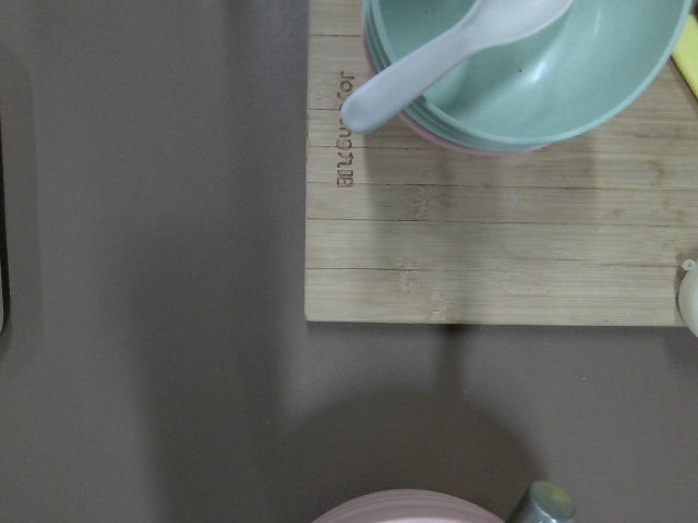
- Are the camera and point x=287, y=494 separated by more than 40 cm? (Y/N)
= N
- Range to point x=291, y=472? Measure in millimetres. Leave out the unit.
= 331
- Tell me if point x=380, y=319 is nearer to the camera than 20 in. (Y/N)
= Y
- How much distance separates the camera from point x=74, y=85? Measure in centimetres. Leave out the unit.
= 32.1
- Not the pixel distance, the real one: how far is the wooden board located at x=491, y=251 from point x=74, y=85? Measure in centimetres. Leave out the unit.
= 28.4
